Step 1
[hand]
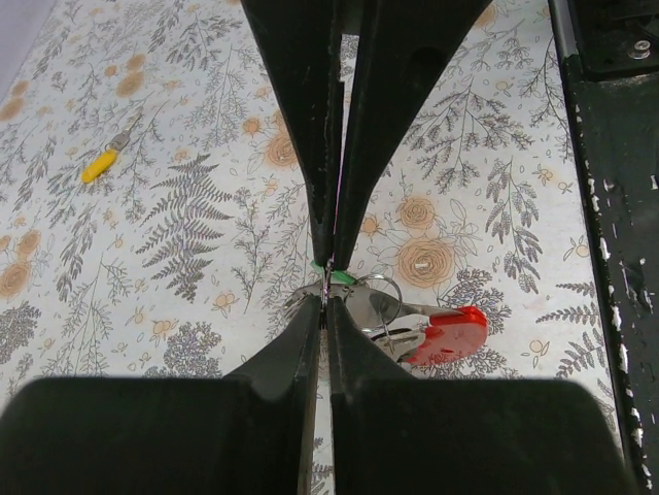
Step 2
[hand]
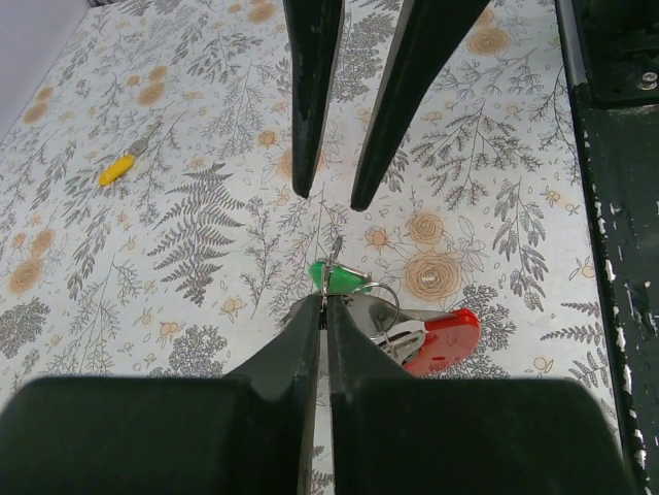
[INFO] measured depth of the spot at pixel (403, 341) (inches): 6.9
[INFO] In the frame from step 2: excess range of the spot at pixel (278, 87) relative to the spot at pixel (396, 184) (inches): 4.1
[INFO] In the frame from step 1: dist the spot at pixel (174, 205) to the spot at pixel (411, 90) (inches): 13.5
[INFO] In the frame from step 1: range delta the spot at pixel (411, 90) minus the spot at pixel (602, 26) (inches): -9.2
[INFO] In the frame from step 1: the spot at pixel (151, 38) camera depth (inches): 20.5
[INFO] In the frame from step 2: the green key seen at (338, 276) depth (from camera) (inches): 5.9
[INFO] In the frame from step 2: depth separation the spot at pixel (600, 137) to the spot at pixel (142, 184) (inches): 4.8
